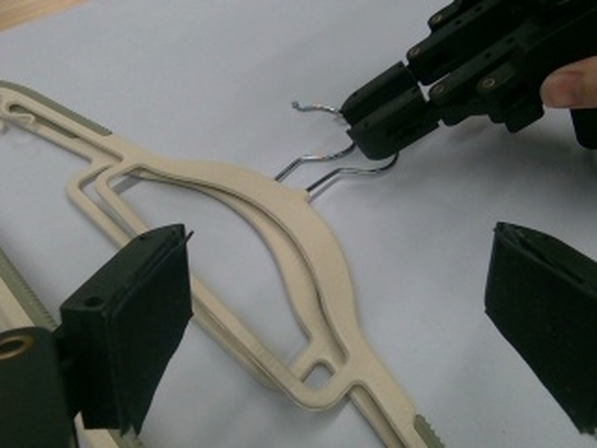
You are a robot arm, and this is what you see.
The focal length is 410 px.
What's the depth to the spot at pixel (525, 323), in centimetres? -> About 8.6 centimetres.
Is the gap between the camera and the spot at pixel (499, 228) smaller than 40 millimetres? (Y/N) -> N.
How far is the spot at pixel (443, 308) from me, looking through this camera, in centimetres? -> About 18.3 centimetres.
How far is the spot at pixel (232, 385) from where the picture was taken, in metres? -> About 0.157 metres.
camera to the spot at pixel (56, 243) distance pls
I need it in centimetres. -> About 19.0 centimetres.
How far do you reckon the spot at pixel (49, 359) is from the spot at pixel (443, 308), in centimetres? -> About 16.1 centimetres.
